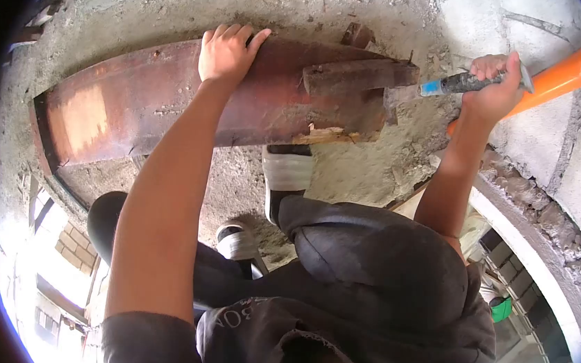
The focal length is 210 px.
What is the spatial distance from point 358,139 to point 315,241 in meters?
0.309

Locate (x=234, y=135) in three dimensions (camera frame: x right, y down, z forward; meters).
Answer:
(-0.114, -0.092, 0.416)

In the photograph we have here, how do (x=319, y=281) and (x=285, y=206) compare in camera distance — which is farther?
(x=285, y=206)

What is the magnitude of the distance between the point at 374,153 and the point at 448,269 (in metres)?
0.476

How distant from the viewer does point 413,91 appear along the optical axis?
1.031ft

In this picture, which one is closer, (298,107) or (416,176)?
(298,107)

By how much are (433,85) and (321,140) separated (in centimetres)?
27.7

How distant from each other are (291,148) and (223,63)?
24.0 cm

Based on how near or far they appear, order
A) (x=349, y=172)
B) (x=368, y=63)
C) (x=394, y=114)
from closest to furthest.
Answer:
(x=368, y=63) < (x=394, y=114) < (x=349, y=172)

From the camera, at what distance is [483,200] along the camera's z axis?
0.401m

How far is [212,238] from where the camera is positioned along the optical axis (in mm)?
640

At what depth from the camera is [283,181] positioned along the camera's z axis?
506 millimetres

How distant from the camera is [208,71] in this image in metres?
0.300

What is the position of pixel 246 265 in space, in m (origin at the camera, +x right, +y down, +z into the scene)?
(-0.134, 0.249, 0.596)

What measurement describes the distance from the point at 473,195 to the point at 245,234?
26.97 inches

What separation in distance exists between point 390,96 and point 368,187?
324 mm

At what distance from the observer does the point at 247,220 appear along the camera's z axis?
0.610 meters

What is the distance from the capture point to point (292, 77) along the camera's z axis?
0.365 meters

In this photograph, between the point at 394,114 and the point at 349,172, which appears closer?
the point at 394,114

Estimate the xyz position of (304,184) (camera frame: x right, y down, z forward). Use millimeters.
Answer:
(34, 8, 528)

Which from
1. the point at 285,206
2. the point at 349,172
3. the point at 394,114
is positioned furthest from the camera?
the point at 349,172

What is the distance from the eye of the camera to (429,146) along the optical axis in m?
0.587

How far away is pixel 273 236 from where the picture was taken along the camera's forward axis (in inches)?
26.67
